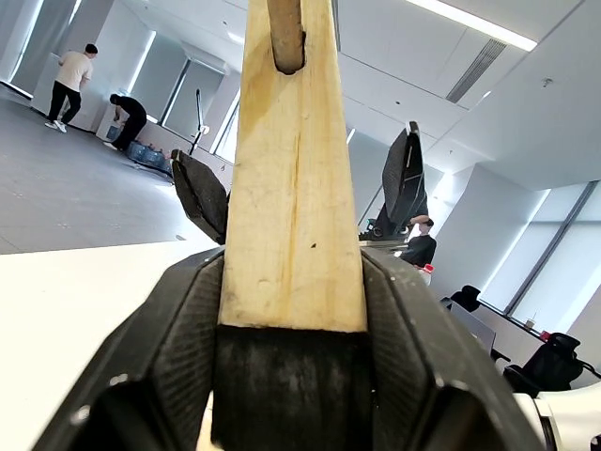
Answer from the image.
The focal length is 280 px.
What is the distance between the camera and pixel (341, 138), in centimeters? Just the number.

9.6

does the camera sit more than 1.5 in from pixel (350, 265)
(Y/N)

Y.

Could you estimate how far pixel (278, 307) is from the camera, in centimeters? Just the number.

7.1

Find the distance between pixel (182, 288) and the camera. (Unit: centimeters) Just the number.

6.4

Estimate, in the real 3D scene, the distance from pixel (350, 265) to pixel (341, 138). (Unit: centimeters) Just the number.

4.6

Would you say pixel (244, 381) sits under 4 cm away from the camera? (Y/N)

N.

